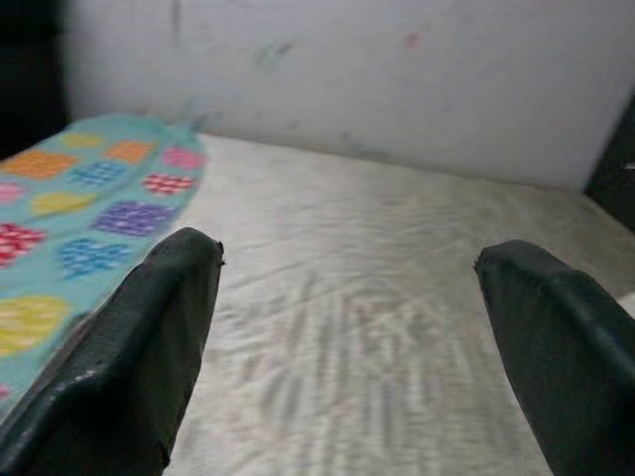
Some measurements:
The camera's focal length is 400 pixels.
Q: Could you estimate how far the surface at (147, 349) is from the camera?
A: 6.0 cm.
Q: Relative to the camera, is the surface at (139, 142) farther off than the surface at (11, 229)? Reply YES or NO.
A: YES.
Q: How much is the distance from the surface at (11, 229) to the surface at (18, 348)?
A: 30.7 cm.
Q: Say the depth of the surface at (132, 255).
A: 70.8 cm.
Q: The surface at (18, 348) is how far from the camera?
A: 51.3 cm.
